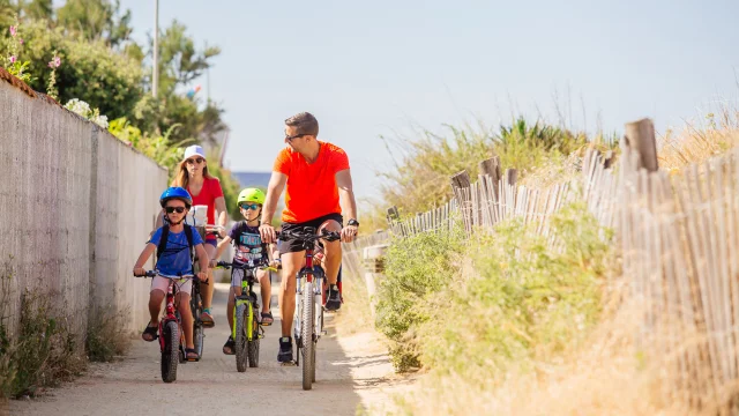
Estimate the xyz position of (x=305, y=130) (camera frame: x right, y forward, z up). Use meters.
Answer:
(-0.49, 15.64, 0.59)

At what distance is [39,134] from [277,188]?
185 cm

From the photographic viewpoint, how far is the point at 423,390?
37.9 feet

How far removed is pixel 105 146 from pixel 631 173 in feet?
36.0

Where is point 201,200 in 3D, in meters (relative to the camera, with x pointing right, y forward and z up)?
(-1.64, 20.02, 0.07)

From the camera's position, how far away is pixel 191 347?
57.2 feet

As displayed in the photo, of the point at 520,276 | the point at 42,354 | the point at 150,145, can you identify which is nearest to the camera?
the point at 520,276

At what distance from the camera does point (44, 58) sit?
48460 mm

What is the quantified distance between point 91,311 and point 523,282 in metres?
8.47

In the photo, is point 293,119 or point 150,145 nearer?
point 293,119

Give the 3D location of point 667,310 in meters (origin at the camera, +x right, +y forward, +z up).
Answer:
(1.38, 9.48, -0.47)

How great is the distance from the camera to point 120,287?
22.3 metres

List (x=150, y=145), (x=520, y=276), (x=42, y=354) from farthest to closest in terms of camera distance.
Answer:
(x=150, y=145) > (x=42, y=354) > (x=520, y=276)

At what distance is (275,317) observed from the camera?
108 ft

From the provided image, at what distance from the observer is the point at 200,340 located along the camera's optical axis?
19225 mm

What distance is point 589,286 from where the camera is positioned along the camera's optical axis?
10.4 meters

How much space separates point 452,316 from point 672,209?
2713mm

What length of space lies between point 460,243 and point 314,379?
1.81 meters

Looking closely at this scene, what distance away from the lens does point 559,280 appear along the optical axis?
1098cm

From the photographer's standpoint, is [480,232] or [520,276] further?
[480,232]

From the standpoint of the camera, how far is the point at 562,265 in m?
11.0

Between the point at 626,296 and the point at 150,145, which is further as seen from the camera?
the point at 150,145

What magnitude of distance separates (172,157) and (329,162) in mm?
24575
